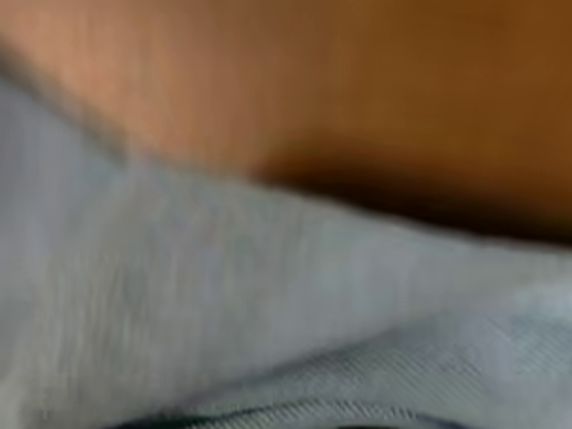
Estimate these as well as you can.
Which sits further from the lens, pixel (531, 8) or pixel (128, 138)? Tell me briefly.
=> Pixel (128, 138), I'd say.
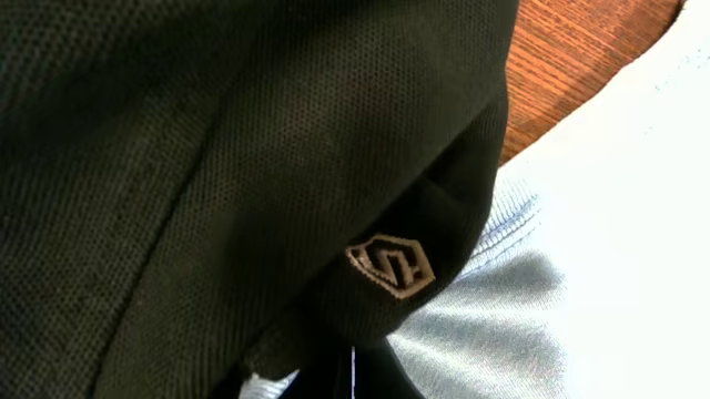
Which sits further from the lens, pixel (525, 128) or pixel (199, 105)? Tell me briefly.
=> Pixel (525, 128), I'd say.
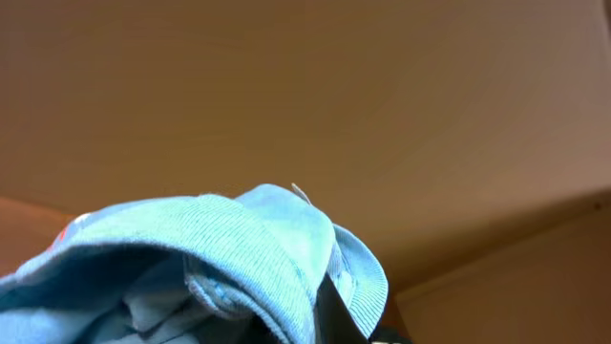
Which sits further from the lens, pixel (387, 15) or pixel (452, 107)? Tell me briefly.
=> Pixel (452, 107), I'd say.
